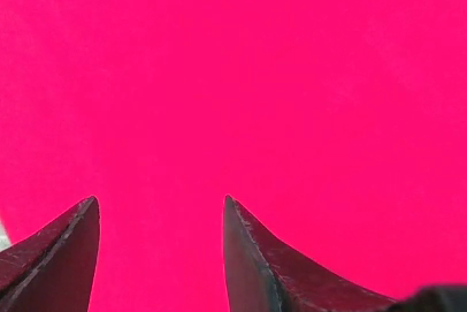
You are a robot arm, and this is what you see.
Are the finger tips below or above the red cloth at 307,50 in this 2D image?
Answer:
below
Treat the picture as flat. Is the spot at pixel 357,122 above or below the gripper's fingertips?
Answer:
above
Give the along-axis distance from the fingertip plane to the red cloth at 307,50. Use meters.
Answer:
0.136 meters
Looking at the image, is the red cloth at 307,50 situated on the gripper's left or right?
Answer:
right
